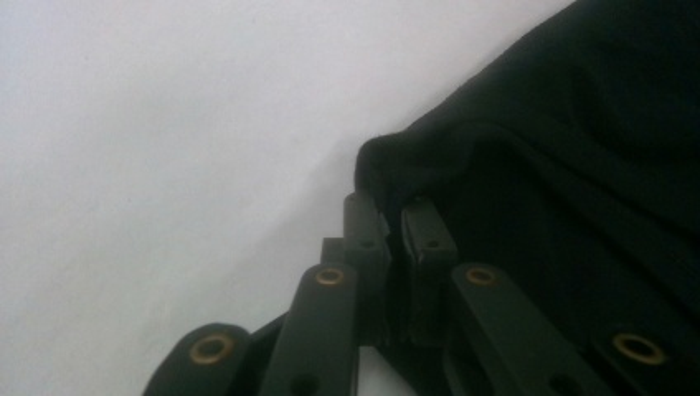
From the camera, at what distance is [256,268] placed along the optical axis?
0.343 ft

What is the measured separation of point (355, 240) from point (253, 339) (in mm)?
31

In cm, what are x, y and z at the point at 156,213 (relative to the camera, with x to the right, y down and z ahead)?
(-5.8, 0.5, 10.8)

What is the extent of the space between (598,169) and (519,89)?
1.75 inches

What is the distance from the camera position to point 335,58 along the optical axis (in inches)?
5.54

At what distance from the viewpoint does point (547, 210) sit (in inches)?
4.92

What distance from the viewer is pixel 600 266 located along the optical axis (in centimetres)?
11.7

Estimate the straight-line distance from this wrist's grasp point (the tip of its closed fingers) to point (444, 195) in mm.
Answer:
23

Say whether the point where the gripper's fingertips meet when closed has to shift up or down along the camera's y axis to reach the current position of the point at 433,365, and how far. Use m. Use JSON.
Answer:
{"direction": "down", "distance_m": 0.035}

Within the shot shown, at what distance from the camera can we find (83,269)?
0.325ft

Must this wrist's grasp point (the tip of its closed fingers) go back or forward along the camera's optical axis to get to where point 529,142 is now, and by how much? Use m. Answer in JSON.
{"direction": "forward", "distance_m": 0.025}

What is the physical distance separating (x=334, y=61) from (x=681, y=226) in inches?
5.65

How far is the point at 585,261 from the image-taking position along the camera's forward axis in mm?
117

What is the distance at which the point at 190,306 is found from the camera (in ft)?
0.323

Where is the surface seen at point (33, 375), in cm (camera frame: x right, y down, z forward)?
(-7.8, 4.4, 8.8)

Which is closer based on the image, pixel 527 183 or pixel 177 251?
pixel 177 251

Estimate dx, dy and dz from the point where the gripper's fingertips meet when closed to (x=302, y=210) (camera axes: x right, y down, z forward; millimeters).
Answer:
(-25, -3, 1)

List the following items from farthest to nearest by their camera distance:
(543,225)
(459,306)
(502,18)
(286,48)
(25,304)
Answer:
(502,18), (286,48), (543,225), (25,304), (459,306)

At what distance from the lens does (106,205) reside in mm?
107

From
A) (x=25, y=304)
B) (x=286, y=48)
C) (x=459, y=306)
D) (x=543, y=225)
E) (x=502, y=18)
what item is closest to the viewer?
(x=459, y=306)

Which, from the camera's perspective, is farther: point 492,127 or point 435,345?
point 492,127

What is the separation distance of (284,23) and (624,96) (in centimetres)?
15.7

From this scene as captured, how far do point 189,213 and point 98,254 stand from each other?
0.027 meters

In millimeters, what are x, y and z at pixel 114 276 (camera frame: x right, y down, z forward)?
(-65, 22, 99)

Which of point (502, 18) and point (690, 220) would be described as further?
point (502, 18)

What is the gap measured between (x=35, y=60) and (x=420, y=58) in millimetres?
142

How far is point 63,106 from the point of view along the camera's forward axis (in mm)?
119
